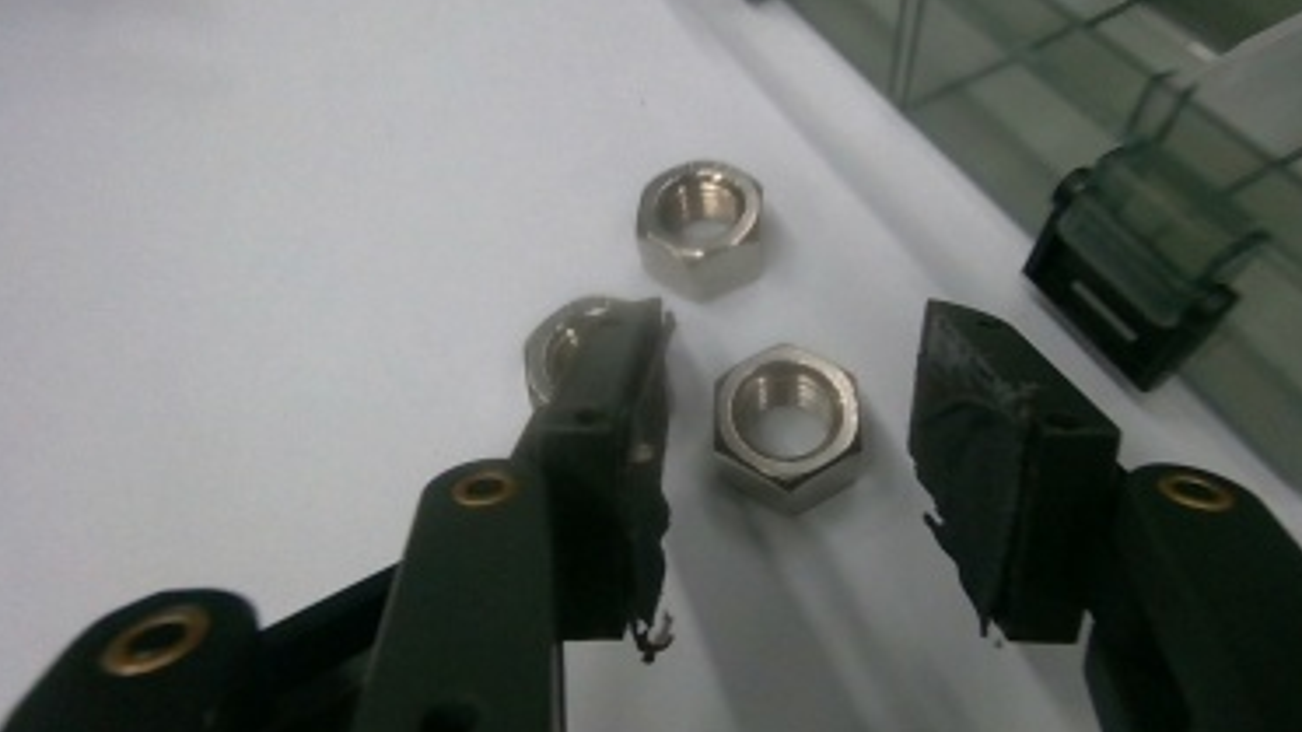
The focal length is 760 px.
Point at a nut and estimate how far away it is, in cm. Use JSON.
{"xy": [785, 394], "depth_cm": 10.8}
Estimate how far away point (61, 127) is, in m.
0.17
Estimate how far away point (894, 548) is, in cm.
10.8
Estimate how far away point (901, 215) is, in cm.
14.0
